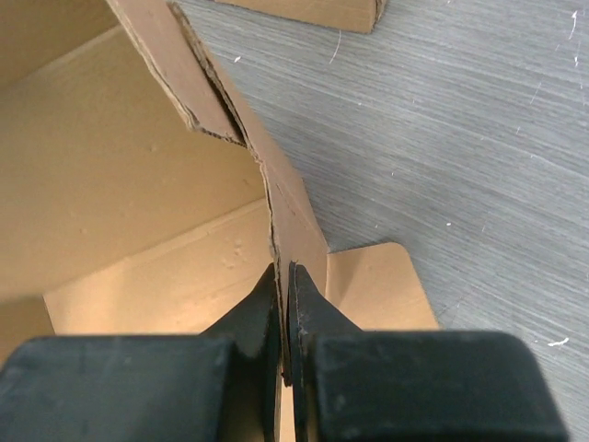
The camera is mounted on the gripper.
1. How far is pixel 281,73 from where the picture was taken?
29.3cm.
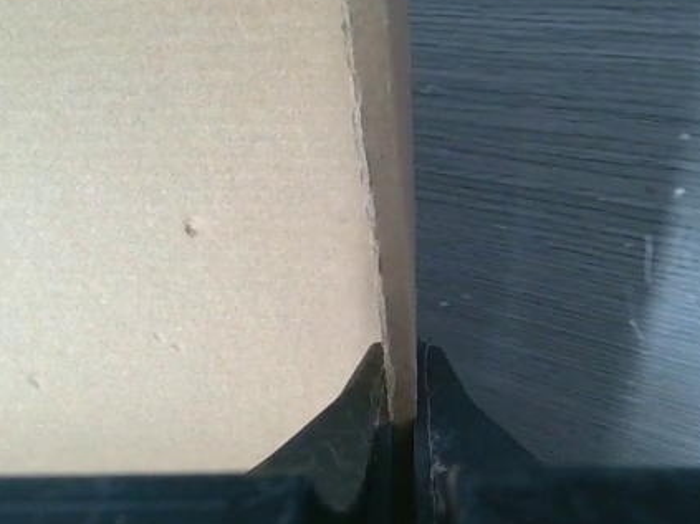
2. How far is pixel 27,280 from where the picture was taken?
18.1cm.
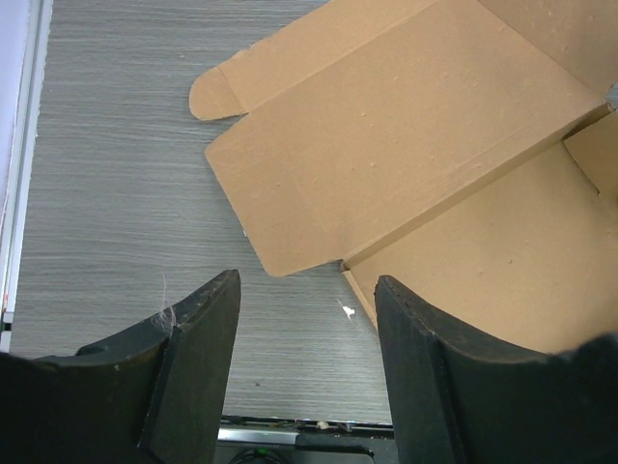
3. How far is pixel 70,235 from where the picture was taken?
36.6cm.
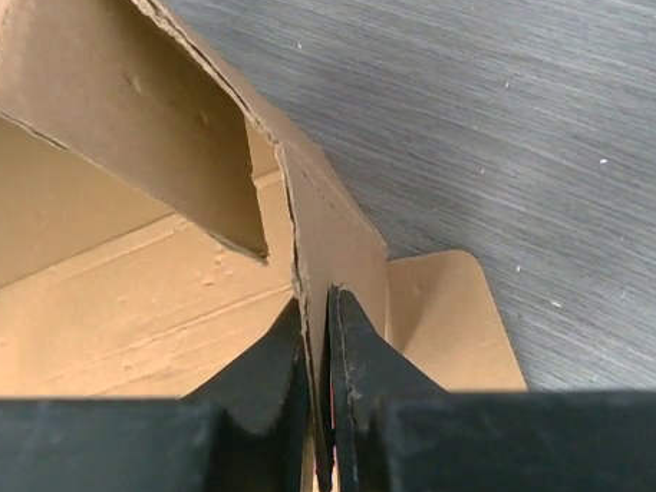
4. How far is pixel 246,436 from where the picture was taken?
4.4cm.
